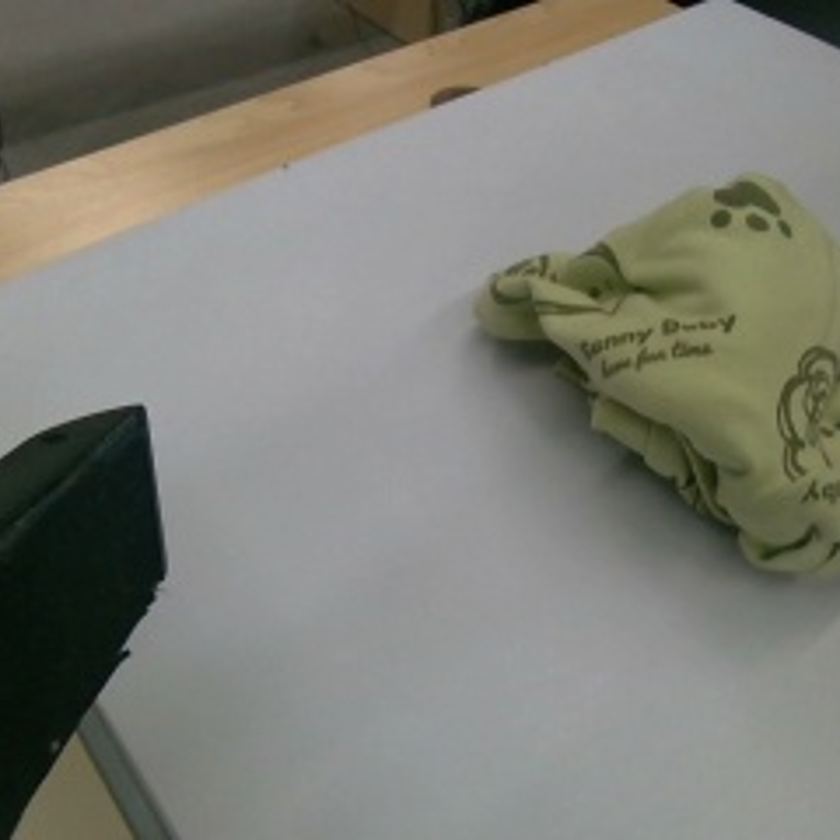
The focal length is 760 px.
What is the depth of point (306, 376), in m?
0.311
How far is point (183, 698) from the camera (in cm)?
22.6
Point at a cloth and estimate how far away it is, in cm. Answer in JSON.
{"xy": [719, 369], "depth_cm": 22.1}
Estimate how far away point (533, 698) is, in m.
0.234
